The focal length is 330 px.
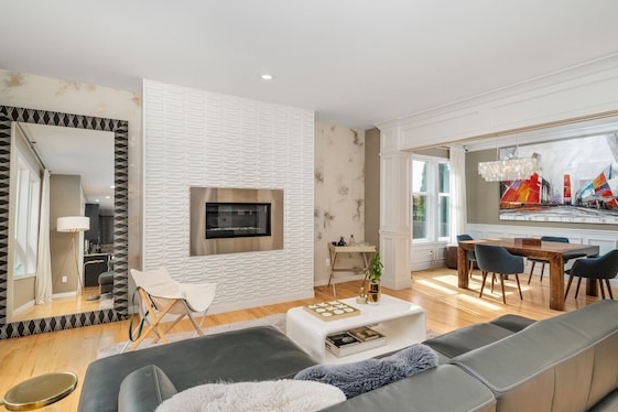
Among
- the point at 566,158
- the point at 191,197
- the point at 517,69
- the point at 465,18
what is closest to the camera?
the point at 465,18

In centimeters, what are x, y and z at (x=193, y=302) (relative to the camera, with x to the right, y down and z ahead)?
(-97, 81, 275)

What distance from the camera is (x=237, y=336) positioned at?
1.93m

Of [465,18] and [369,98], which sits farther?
[369,98]

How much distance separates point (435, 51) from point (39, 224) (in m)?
3.94

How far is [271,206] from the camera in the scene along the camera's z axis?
415cm

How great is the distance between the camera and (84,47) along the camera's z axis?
2.64 meters

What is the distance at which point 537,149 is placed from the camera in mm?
5966

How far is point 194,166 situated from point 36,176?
1.46 metres

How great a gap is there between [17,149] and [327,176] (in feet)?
12.2

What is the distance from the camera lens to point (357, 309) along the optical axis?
264cm

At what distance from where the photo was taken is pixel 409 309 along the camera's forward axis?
8.80 feet

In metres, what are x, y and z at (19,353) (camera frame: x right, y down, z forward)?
(-2.40, 1.22, 2.70)

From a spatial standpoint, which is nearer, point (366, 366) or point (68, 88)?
point (366, 366)

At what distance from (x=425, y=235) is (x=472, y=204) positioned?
1319 mm

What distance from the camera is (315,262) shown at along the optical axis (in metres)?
5.15

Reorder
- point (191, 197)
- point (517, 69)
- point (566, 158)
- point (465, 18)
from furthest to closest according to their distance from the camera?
point (566, 158)
point (191, 197)
point (517, 69)
point (465, 18)

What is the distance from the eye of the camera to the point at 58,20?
225 cm

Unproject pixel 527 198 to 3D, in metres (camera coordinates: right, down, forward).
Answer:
(3.99, -0.13, 6.11)

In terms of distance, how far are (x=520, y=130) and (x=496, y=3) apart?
6.02 feet

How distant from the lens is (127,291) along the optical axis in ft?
11.6

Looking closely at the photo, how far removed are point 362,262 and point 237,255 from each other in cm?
225
